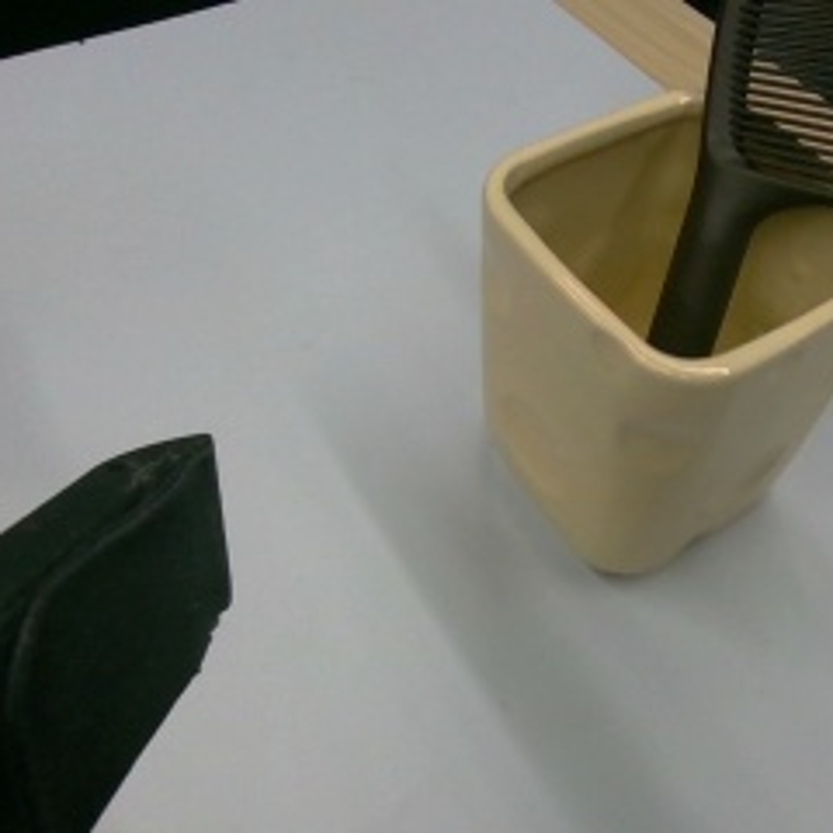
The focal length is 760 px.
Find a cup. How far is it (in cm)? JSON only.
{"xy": [647, 439], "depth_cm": 16.6}
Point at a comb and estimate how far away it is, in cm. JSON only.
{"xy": [810, 57], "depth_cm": 18.5}
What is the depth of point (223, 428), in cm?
26.7
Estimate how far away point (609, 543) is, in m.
0.213
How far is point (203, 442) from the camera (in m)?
0.084
